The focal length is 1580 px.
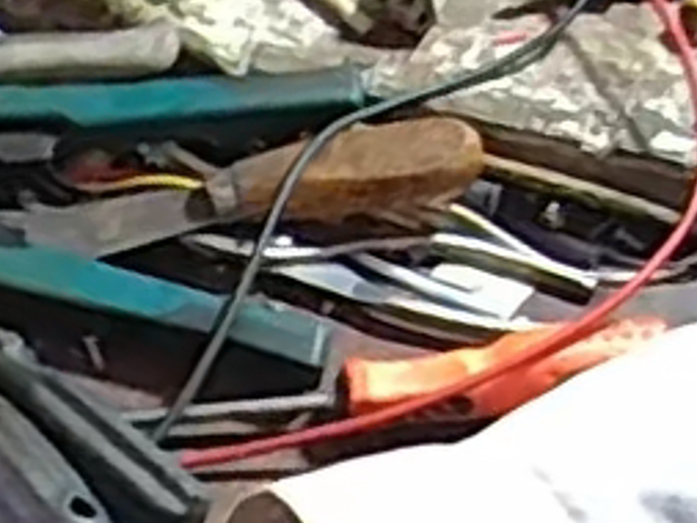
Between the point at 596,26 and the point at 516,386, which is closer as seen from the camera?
the point at 516,386

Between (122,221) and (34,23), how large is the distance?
8.5 centimetres

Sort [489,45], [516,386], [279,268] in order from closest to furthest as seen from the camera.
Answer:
[516,386] < [279,268] < [489,45]

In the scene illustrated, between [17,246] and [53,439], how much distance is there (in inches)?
3.35

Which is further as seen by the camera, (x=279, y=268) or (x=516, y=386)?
(x=279, y=268)

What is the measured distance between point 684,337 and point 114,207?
0.190 meters

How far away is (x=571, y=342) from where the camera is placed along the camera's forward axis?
1.397 feet

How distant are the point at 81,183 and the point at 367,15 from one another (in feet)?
0.361

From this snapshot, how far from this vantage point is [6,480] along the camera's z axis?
370 millimetres

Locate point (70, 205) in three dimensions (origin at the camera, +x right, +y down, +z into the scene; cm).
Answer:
(-8.4, -1.7, 48.3)

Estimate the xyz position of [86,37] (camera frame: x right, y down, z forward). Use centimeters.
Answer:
(-7.9, -6.8, 48.7)

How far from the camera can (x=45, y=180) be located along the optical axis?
1.599 ft

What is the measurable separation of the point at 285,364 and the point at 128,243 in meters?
0.067

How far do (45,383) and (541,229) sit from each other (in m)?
0.170

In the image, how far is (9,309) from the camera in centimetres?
43.6

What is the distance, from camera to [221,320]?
0.432 metres

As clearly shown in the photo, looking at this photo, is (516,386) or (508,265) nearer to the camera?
(516,386)

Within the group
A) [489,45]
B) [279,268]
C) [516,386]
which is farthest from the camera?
[489,45]

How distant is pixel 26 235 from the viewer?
18.04 inches

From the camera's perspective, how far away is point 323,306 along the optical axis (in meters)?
0.467

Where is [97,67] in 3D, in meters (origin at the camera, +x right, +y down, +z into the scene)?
(-0.076, -0.059, 0.485)

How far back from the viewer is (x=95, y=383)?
0.439 metres

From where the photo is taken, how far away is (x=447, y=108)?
495 mm
